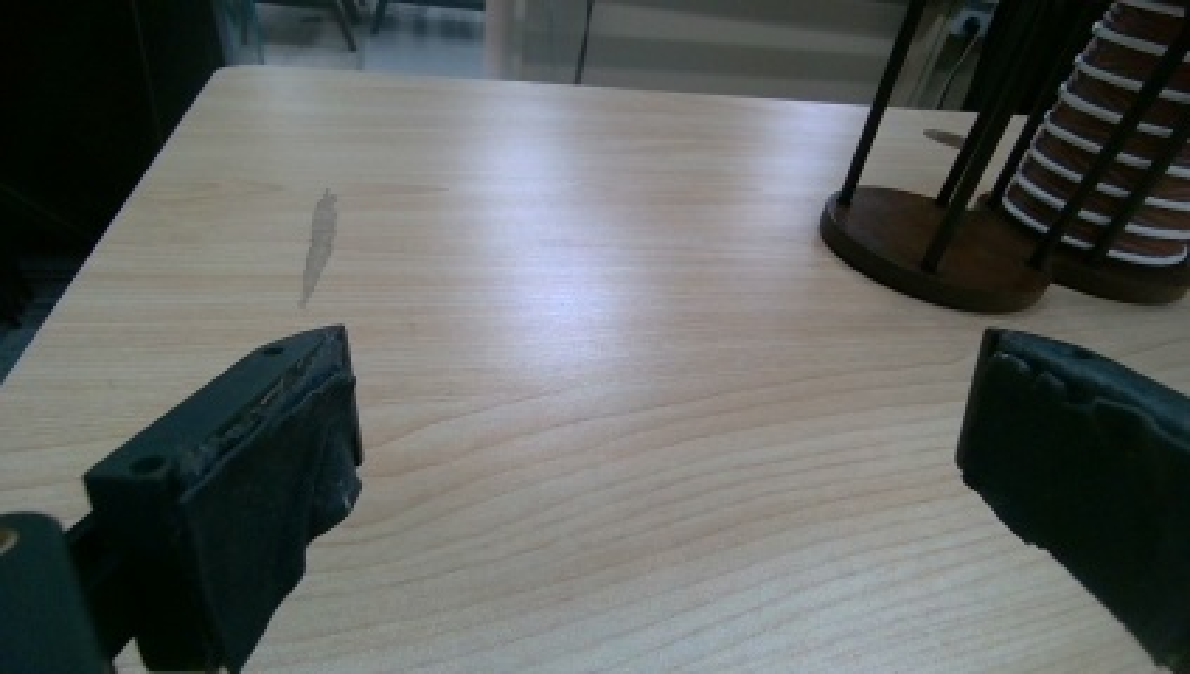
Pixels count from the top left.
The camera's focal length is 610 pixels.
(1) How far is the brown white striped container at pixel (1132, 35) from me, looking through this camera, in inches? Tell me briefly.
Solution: 10.4 inches.
